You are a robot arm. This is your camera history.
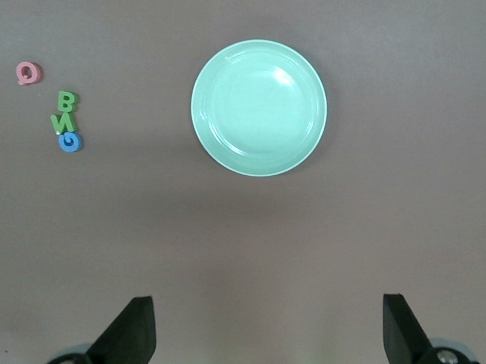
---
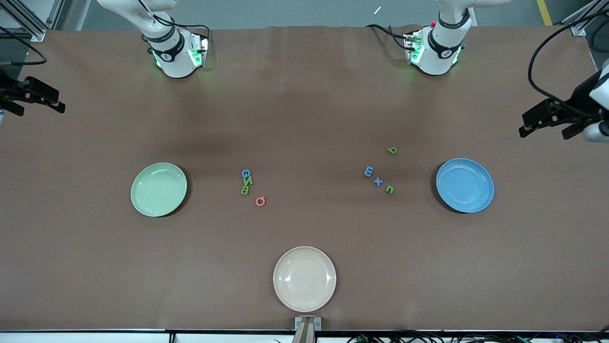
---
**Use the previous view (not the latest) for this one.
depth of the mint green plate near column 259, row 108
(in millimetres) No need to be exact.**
It's 585 mm away.

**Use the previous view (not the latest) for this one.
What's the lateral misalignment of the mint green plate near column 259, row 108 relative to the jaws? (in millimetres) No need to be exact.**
Looks like 37 mm to the left.

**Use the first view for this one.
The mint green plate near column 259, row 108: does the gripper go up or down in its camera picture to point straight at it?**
Move up in the image.

